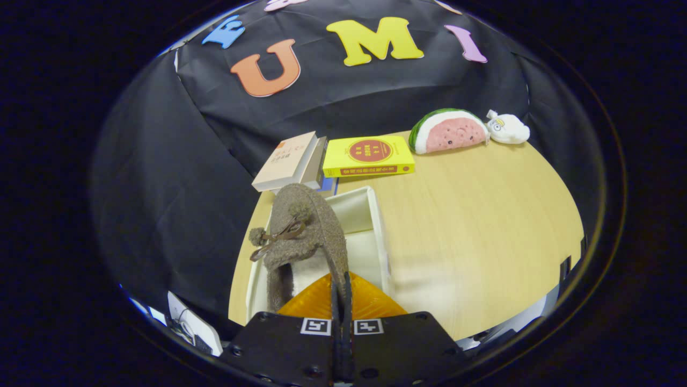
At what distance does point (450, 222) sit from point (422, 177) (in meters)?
0.177

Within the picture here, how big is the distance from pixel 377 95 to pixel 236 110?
2.268ft

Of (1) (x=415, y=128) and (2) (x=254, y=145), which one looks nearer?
(1) (x=415, y=128)

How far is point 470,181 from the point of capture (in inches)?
15.62

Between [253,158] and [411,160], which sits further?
[253,158]

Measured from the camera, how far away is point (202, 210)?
1.988 feet

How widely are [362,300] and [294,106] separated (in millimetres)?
834

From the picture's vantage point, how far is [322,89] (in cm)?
60.9

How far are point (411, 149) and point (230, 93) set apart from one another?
90.1cm

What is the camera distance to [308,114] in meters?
0.700

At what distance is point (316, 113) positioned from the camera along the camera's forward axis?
0.699m

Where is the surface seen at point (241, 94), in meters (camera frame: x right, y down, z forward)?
(-0.522, -0.567, 0.568)

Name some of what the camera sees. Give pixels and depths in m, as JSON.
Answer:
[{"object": "white box", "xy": [378, 226], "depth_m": 0.216}]

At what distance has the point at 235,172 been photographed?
79.8 centimetres

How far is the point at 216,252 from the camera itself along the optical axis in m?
0.636

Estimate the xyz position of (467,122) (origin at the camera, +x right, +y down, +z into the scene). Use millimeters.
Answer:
(392, -278, 416)

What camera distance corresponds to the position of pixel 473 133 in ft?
1.407

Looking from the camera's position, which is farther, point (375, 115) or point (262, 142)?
point (262, 142)
